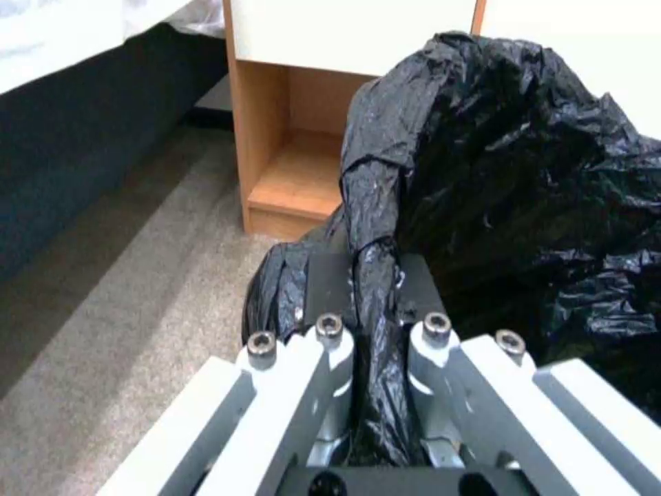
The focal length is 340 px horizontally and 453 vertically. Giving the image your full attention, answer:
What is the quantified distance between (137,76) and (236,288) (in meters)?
0.305

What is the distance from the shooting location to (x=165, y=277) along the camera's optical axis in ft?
2.106

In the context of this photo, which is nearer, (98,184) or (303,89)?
(98,184)

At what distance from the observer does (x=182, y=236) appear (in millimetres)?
721

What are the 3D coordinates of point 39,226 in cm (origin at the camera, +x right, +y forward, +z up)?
(-34.0, 38.8, 1.8)

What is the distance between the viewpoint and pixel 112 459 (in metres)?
0.429

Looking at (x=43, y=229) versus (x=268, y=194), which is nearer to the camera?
(x=43, y=229)

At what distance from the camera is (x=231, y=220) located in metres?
0.759

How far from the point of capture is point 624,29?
0.462 meters

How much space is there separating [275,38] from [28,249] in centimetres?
38.9

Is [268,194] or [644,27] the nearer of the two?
[644,27]

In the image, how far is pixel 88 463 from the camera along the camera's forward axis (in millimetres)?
427

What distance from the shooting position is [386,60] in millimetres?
511

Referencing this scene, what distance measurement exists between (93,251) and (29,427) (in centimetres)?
30.1

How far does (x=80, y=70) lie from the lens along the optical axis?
0.411m

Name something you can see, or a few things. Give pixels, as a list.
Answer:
- black bag (374,290)

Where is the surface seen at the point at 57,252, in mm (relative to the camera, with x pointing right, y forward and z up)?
(-553, 674, -8)

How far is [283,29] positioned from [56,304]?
1.755 feet
